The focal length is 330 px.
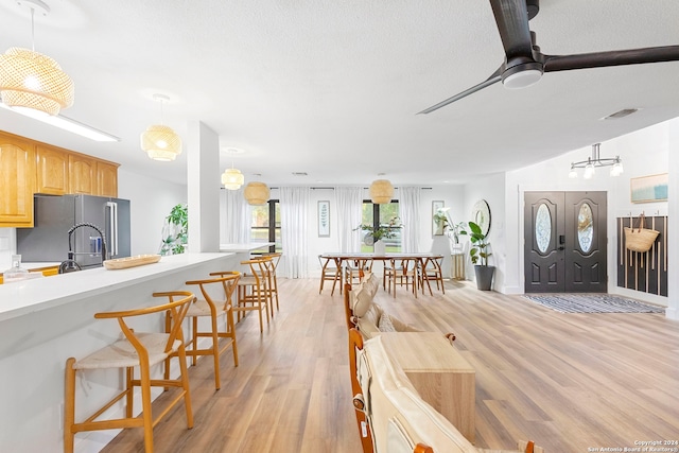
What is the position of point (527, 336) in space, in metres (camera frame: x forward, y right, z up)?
(3.82, 2.21, -1.29)

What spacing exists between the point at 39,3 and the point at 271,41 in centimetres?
109

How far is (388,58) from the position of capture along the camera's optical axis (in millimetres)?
2125

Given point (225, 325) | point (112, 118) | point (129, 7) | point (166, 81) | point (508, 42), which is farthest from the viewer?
point (225, 325)

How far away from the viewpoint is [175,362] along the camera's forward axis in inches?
110

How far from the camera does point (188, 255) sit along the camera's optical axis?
3252 mm

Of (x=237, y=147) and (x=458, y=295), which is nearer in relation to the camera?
(x=237, y=147)

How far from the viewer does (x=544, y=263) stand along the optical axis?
21.1ft

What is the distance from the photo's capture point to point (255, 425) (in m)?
2.12

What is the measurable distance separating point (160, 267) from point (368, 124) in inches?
95.7

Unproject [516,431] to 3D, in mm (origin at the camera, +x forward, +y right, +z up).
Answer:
(2039, 1105, -1281)

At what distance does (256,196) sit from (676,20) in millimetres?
4951

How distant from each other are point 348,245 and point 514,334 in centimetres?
508

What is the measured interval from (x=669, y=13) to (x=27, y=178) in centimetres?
599

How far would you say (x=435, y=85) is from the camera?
2527mm

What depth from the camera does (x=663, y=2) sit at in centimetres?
161

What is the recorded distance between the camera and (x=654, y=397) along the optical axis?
8.00 feet

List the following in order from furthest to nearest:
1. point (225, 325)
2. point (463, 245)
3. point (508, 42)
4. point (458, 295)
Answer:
point (463, 245) → point (458, 295) → point (225, 325) → point (508, 42)

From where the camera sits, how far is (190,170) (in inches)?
137

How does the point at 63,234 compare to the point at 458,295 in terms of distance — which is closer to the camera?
the point at 63,234

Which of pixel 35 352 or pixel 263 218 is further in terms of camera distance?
pixel 263 218

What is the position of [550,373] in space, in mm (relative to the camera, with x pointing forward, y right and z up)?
(2842, 1836, -1286)

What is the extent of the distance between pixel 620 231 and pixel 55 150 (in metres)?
9.41
